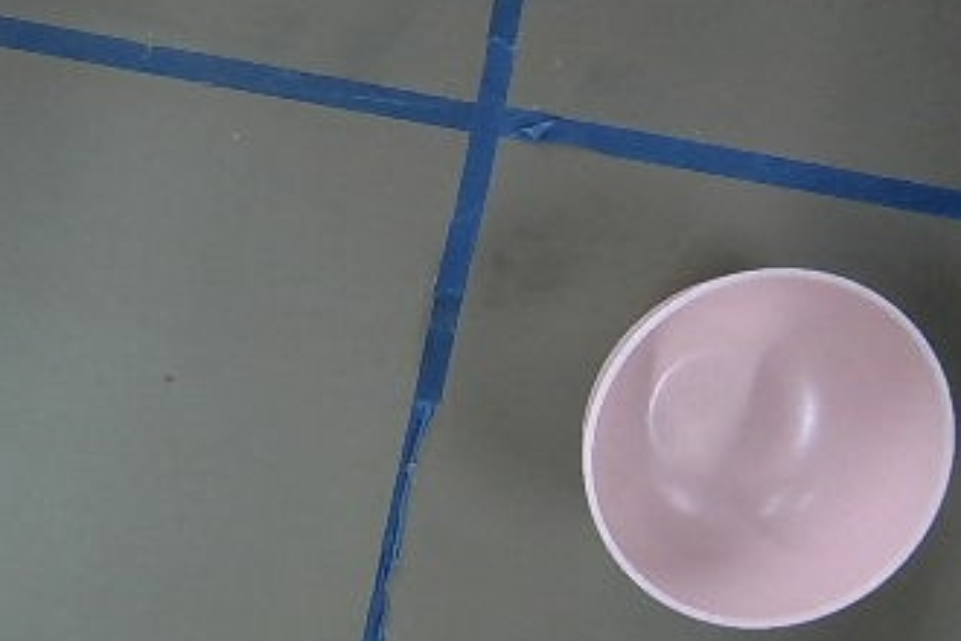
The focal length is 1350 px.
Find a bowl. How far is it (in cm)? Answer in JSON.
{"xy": [770, 418], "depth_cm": 48.1}
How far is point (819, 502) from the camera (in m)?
0.47
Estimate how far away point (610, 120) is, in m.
0.46
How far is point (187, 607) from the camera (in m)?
0.50
